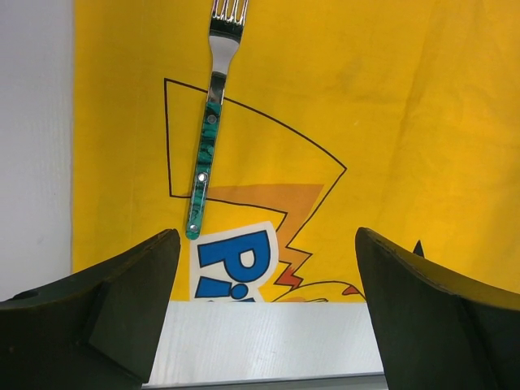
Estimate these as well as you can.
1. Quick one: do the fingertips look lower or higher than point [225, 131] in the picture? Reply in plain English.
The fingertips are lower in the picture.
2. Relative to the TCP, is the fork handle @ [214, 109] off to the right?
nope
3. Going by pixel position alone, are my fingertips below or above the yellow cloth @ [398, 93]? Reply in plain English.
The fingertips appear below the yellow cloth @ [398, 93] in the photo.
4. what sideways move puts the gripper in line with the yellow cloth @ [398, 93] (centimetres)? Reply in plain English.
Lining my fingers up with the yellow cloth @ [398, 93] takes a sideways move of 11.4 cm to the right.
